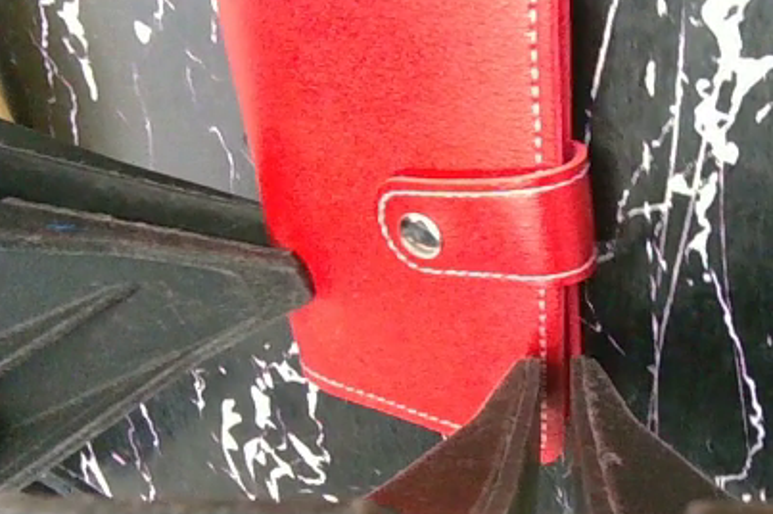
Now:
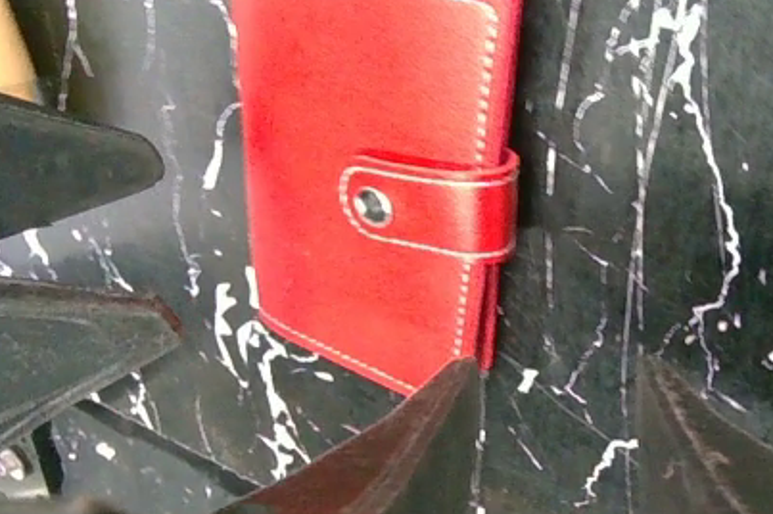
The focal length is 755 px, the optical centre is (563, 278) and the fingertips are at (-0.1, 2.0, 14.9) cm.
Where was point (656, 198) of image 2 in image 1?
[673, 365]
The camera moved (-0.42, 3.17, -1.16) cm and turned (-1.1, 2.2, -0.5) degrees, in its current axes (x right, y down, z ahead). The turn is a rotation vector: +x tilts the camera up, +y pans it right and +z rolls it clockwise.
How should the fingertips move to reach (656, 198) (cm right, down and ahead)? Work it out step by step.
In image 1: (673, 365)
Lens distortion: small
With the camera's turn undone = (673, 365) rotated by (1.1, -2.2, 0.5) degrees = (643, 351)
Disparity in y = 351 - 198 = 153 px
Pixels from centre = 351 - 278 = 73 px
Depth = (focal length * move down - pixels from centre * move ahead) / disparity = (755 * 3.17 - 73 * (-1.16)) / 153 = (2393.35 - (-84.68)) / 153 = 2478.03 / 153 = 16.2 cm
Right of the camera = (x - centre x) * depth / focal length = (656 - 563) * 16.2 / 755 = 2.0 cm
Down from the camera = (y - centre y) * depth / focal length = (198 - 278) * 16.2 / 755 = -1.7 cm
From the fingertips = (right, down, depth) - fingertips = (2.0, -1.7, 16.2) - (-0.1, 2.0, 14.9) = (2.1, -3.7, 1.3) cm
Would closing now pinch that exact spot? no
